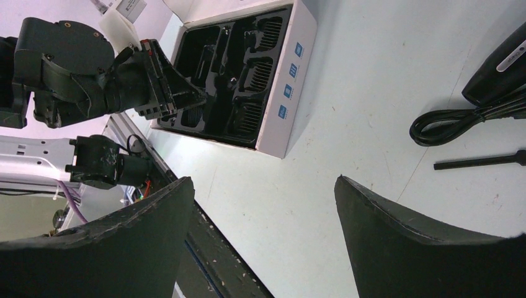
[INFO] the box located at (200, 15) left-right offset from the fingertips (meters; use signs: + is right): -0.118
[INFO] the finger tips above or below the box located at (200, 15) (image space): below
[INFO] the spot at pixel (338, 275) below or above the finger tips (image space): below
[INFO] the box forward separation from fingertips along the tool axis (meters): 0.411
